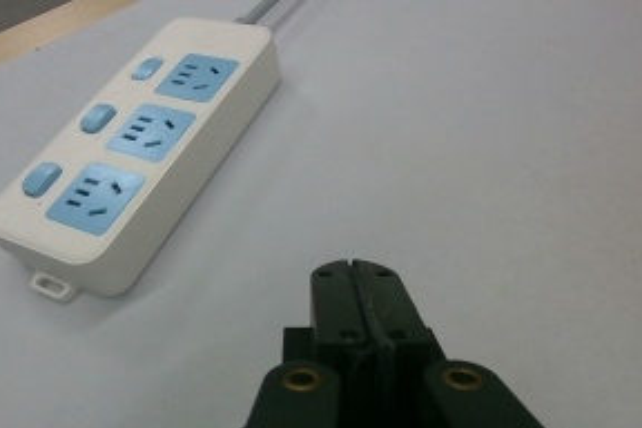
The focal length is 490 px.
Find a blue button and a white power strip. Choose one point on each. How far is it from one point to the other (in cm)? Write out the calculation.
Blue button: at (47, 172), depth ≈ 21.7 cm
White power strip: at (88, 212), depth ≈ 20.3 cm
Difference across the image ≈ 3.2 cm
Depth difference = 21.7 − 20.3 = 1.4 cm
Straight-line distance = √(difference across the image² + depth difference²) = √(3.2² + 1.4²) = 3.5 cm
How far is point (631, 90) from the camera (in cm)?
24.9
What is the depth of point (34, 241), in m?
0.199
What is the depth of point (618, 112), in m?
0.242
